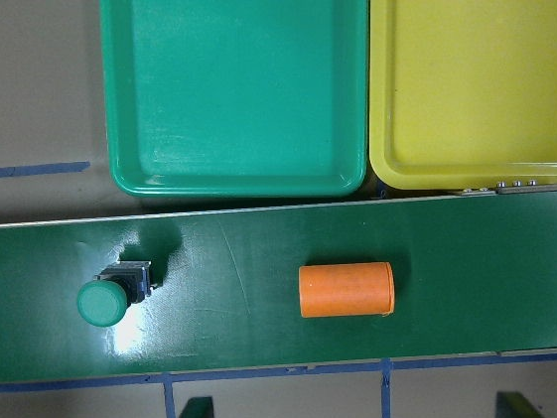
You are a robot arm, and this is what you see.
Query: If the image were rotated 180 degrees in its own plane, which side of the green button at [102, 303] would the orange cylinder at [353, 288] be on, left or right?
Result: left
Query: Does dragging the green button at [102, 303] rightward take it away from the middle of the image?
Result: no
